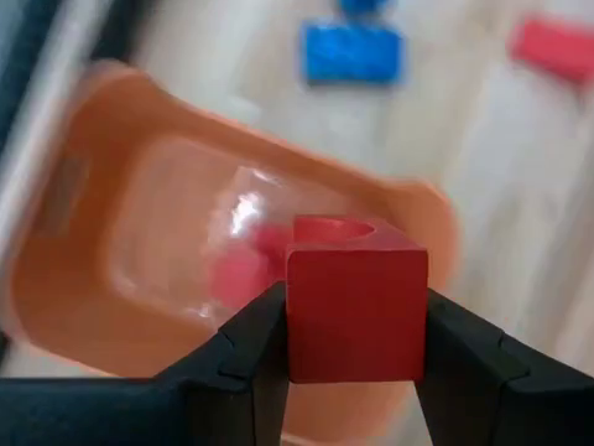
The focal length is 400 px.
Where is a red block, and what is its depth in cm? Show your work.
Pixel: (355, 312)
Edges: (286, 299), (426, 299)
Apparent span = 426 - 286 = 140 px
True span ≈ 2.9 cm
Depth = focal length · true span / apparent span = 400 · 2.9 / 140 = 8.3 cm
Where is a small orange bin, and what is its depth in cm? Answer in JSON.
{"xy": [72, 273], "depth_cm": 22.7}
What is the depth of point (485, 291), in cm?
28.0
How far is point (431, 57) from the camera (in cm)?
27.2
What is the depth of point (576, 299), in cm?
28.4
